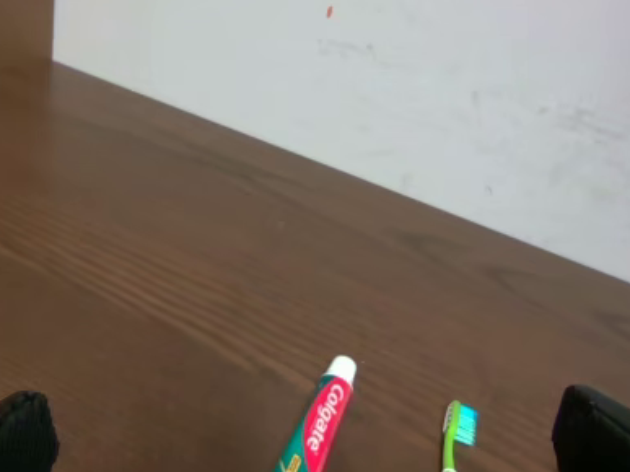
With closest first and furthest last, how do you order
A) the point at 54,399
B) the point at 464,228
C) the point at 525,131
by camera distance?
the point at 54,399
the point at 525,131
the point at 464,228

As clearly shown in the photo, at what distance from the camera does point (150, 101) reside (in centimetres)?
66.9

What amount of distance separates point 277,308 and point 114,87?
44.7 cm

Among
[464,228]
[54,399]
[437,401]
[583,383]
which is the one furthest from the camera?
[464,228]

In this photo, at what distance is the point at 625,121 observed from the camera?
1.752ft

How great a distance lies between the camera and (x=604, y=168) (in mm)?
559

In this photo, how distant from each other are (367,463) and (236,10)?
0.506 metres

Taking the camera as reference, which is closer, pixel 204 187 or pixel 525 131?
pixel 204 187

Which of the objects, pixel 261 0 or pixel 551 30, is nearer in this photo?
pixel 551 30

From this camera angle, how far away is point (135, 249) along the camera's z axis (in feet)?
1.330

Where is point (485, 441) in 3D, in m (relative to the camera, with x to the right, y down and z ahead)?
(0.108, 0.130, 0.340)

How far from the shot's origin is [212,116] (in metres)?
0.669

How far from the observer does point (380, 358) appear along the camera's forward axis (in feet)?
1.243

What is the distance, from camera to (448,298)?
47.2cm

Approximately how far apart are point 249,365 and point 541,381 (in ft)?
0.742

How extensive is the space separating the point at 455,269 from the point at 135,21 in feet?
1.585

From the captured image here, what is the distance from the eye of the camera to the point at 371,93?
598mm

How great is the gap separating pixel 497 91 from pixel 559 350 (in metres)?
0.269

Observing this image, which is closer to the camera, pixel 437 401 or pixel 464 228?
pixel 437 401

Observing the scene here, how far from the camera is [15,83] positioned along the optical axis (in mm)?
605

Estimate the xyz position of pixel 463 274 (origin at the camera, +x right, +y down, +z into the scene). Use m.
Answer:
(0.142, 0.037, 0.517)

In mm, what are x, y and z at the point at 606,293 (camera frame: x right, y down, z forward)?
(305, 60, 566)

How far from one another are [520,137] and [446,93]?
91 mm
